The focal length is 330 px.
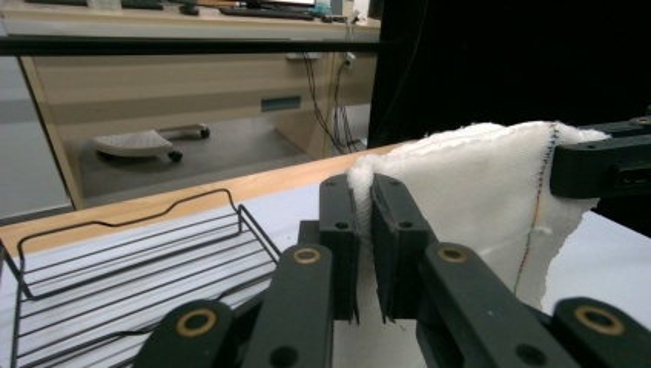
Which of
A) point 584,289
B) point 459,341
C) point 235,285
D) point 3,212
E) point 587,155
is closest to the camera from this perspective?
point 459,341

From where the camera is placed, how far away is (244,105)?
59.40 inches

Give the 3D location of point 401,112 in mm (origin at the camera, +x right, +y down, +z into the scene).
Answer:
(353, -336, 1561)

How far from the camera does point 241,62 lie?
140.1cm

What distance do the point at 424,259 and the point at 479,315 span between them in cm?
1.8

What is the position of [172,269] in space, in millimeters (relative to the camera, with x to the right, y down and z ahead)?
(-158, 88, 342)

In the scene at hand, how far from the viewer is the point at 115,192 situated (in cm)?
147.6

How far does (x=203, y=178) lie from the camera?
64.92 inches

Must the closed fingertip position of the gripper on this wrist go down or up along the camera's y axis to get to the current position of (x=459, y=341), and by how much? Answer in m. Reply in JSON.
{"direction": "down", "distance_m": 0.018}

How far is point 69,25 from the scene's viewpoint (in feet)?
3.328

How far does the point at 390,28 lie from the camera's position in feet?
4.784

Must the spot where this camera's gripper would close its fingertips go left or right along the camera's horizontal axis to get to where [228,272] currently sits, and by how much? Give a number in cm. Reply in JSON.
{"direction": "left", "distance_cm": 11.2}

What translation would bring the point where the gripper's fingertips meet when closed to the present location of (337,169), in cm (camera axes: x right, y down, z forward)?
(1.0, -3.4, 48.1)

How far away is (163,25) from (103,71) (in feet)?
0.867

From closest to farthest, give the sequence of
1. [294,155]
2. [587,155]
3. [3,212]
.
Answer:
1. [587,155]
2. [3,212]
3. [294,155]

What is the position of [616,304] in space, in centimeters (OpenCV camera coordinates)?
(31.4, 13.0, 35.8)

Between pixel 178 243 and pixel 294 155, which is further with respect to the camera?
pixel 294 155

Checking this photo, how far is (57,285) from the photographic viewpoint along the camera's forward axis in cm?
31.2

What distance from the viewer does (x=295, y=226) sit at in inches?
16.66

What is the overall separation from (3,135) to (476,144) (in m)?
1.443

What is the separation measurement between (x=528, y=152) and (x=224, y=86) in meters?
1.453

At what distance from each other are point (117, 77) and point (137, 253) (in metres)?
1.098

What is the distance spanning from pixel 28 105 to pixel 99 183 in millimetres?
537

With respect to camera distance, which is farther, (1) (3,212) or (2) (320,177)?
(1) (3,212)

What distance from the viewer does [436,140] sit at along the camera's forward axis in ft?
0.412

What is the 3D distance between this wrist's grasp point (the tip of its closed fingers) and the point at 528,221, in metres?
0.072

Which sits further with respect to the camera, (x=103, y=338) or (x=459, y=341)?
(x=103, y=338)
